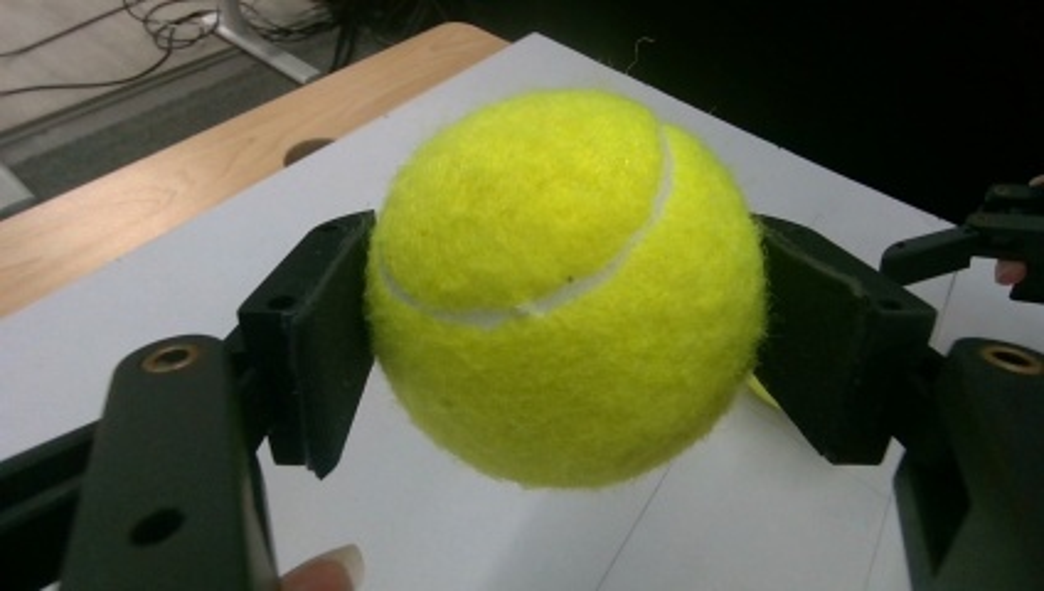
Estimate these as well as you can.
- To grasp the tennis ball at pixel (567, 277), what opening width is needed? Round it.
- 7 cm.
